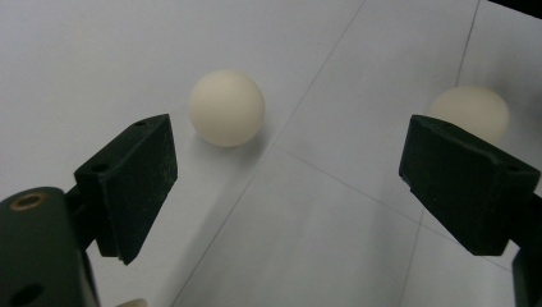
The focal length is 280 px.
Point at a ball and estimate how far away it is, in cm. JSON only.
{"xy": [228, 108], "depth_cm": 13.1}
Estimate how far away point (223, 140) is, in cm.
13.9
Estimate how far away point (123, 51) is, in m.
0.19
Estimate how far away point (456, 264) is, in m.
0.14
